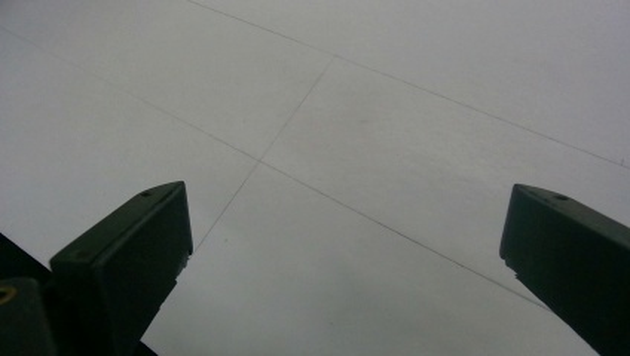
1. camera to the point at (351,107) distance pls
Around 20.4 cm.
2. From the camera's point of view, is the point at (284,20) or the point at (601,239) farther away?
The more distant is the point at (284,20).
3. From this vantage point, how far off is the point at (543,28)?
The depth is 22.0 cm.
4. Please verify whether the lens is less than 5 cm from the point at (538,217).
No
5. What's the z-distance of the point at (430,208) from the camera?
17.4 cm, roughly.
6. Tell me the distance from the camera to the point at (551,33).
Its depth is about 21.8 cm.
